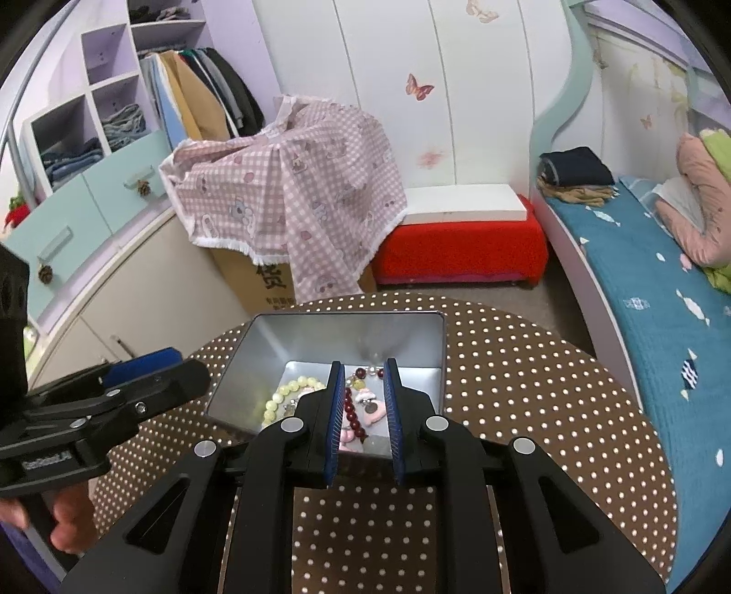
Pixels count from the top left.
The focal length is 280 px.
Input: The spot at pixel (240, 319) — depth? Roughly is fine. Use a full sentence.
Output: From where the picture was taken, the spot at pixel (240, 319) is about 42 in away.
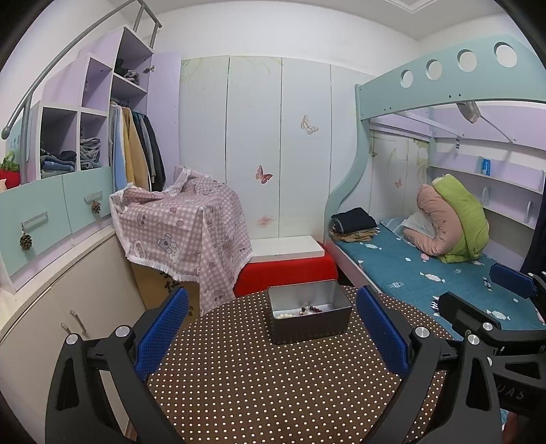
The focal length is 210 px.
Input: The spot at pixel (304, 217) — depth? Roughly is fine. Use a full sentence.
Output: From where the picture was taken, the spot at pixel (304, 217) is about 67 in away.
